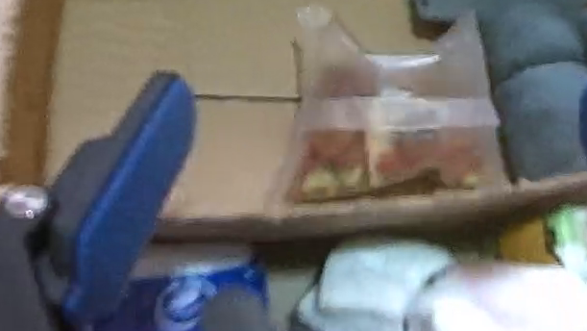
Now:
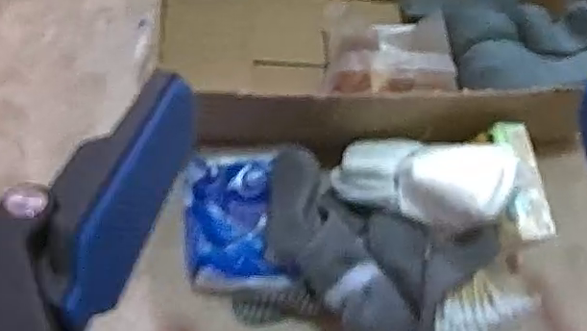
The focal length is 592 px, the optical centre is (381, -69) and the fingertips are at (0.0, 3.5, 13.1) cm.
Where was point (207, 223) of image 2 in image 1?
out of view
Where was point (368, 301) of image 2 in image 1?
out of view
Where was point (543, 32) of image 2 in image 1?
out of view
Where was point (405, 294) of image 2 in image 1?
out of view
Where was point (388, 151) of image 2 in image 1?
[393, 273]
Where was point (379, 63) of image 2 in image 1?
[379, 119]
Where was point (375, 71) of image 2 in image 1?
[373, 131]
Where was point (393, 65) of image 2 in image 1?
[401, 126]
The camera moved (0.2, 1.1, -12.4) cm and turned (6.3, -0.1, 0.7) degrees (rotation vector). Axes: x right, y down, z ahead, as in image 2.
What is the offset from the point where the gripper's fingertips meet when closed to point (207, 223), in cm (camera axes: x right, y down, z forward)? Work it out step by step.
Same point in image 1: out of view, so can't triangulate
Depth by eye ≈ 23.2 cm
Right of the camera ≈ -7.7 cm
Down from the camera ≈ 13.0 cm
Offset = (right, down, depth) - fingertips = (-7.7, 13.0, 23.2) - (0.0, 3.5, 13.1) = (-7.7, 9.5, 10.1) cm
Between the fingers? no
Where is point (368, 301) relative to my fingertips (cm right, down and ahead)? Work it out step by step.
Same point in image 1: out of view, so can't triangulate
Depth by eye ≈ 20.1 cm
Right of the camera ≈ -0.5 cm
Down from the camera ≈ 14.7 cm
Offset = (right, down, depth) - fingertips = (-0.5, 14.7, 20.1) - (0.0, 3.5, 13.1) = (-0.5, 11.2, 7.0) cm
Between the fingers? no
